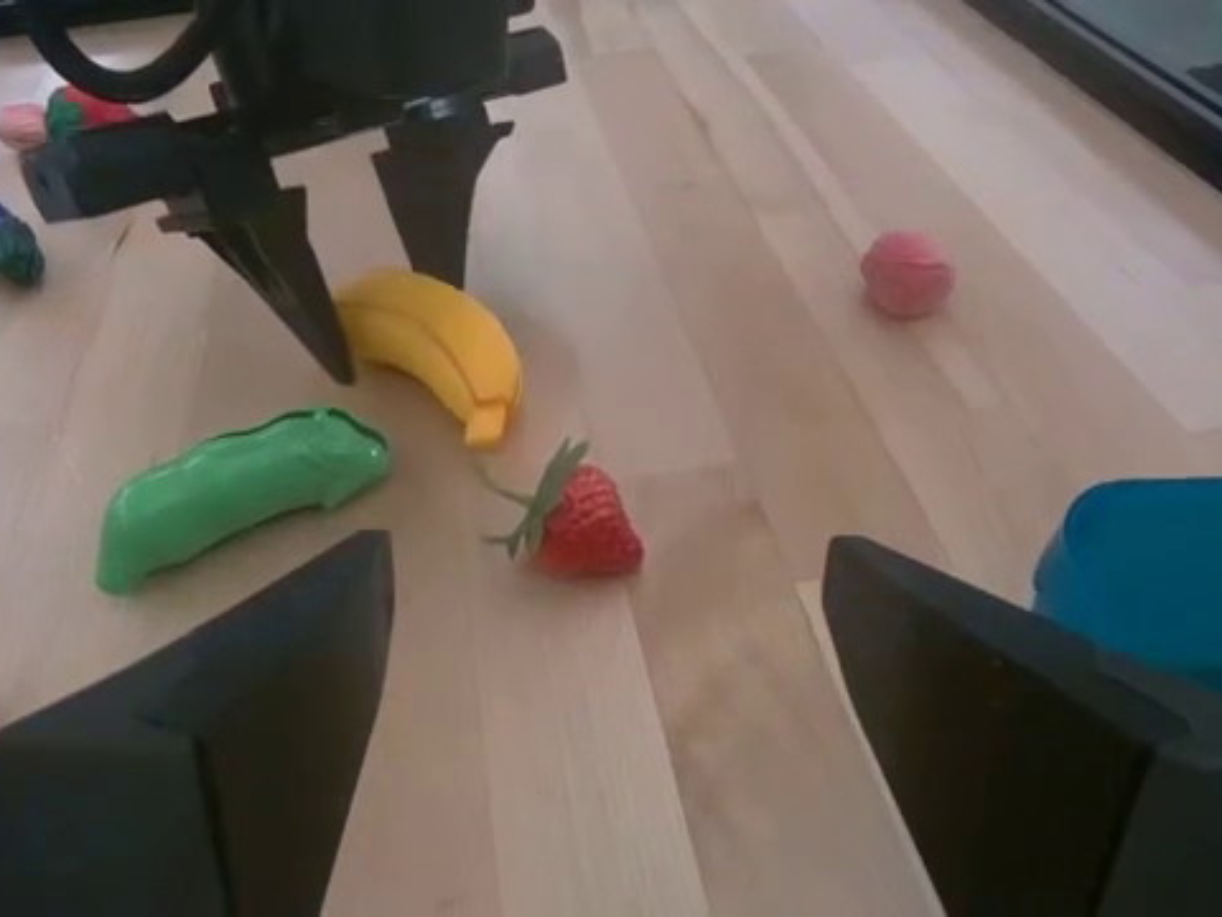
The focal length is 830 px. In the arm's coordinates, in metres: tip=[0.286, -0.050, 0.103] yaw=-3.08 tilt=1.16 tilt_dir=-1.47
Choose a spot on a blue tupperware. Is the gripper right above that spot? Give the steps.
Blue tupperware: at (1192, 569)
Where the gripper would land: (616, 883)
Gap right in the image ≈ 0.136 m
Gap up in the image ≈ 0.052 m
Image right, in the arm's axes = (cos(yaw), sin(yaw)) = (cos(-3.08), sin(-3.08)) = (-0.998, -0.062)
Image up, in the arm's axes = (-sin(yaw), cos(yaw)) = (0.062, -0.998)
Move = gap right · image right + gap up · image up = 0.136 · (-0.998, -0.062) + 0.052 · (0.062, -0.998) = (-0.133, -0.060) m
New position = tip + move = (0.286, -0.050) + (-0.133, -0.060) = (0.153, -0.110) m
Length of the move = √((-0.133)² + (-0.060)²) = 0.146 m
Lined up (within 0.02 m)? 0.146 ≥ 0.02, so no
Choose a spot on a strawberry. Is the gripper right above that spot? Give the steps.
Strawberry: at (576, 533)
Where the gripper would land: (616, 883)
Gap right in the image ≈ -0.006 m
Gap up in the image ≈ 0.088 m
Image right, in the arm's axes = (cos(yaw), sin(yaw)) = (cos(-3.08), sin(-3.08)) = (-0.998, -0.062)
Image up, in the arm's axes = (-sin(yaw), cos(yaw)) = (0.062, -0.998)
Move = gap right · image right + gap up · image up = -0.006 · (-0.998, -0.062) + 0.088 · (0.062, -0.998) = (0.011, -0.087) m
New position = tip + move = (0.286, -0.050) + (0.011, -0.087) = (0.297, -0.137) m
Length of the move = √(0.011² + (-0.087)²) = 0.088 m
Lined up (within 0.02 m)? 0.088 ≥ 0.02, so no
